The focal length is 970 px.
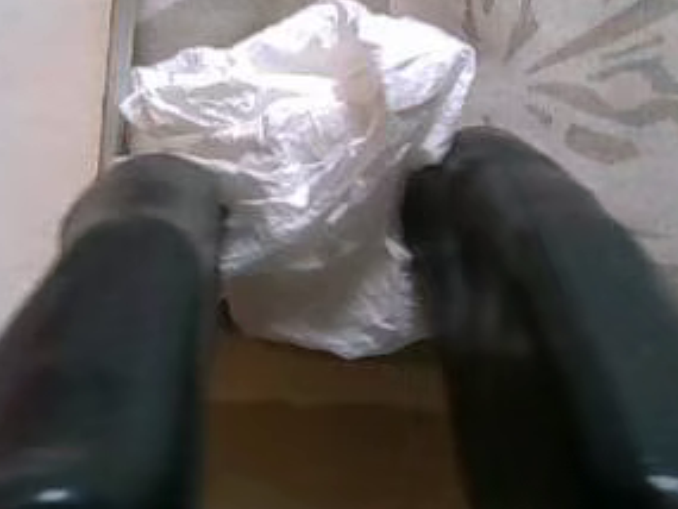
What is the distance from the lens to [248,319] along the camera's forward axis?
0.397ft

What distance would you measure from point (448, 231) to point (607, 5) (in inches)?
1.33

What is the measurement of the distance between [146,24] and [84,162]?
2.0 centimetres

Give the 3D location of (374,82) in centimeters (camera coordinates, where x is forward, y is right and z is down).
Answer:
(10.9, 0.4, -2.0)

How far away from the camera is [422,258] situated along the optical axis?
0.113 metres

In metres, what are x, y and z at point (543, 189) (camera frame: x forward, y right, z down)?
(0.099, 0.021, -0.007)

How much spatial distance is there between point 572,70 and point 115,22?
5.3 cm

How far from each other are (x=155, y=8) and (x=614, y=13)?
2.12 inches

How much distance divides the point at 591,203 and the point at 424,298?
0.083 feet

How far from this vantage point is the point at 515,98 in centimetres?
11.1

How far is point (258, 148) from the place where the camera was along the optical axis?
0.367 feet

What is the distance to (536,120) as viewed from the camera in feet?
0.367

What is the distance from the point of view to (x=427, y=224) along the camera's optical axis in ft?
0.363

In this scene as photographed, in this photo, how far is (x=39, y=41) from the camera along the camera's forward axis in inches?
4.09

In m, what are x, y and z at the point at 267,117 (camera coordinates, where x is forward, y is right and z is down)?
(0.112, -0.009, -0.016)

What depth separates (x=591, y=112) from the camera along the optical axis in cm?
11.2

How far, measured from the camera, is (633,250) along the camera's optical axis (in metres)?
0.091
